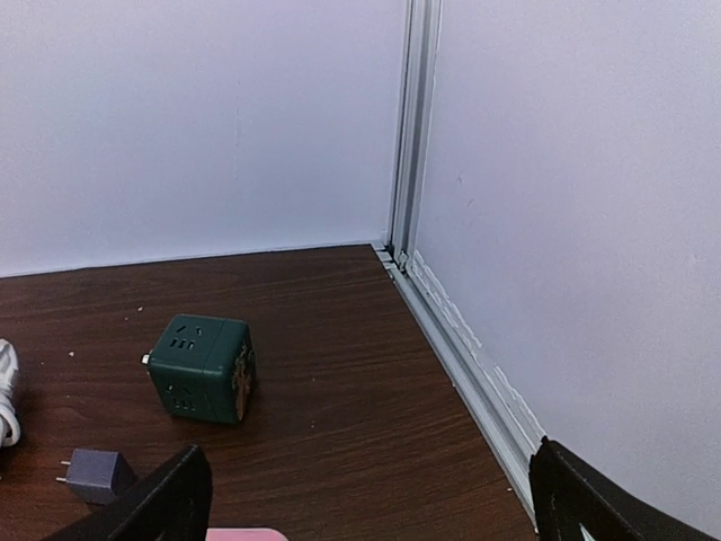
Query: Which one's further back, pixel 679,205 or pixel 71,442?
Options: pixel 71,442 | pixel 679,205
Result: pixel 71,442
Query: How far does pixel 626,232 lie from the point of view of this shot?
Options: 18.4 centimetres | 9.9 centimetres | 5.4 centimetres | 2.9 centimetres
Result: 18.4 centimetres
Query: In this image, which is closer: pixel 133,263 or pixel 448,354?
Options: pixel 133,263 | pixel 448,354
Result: pixel 448,354
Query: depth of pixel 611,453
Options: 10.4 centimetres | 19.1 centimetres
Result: 19.1 centimetres
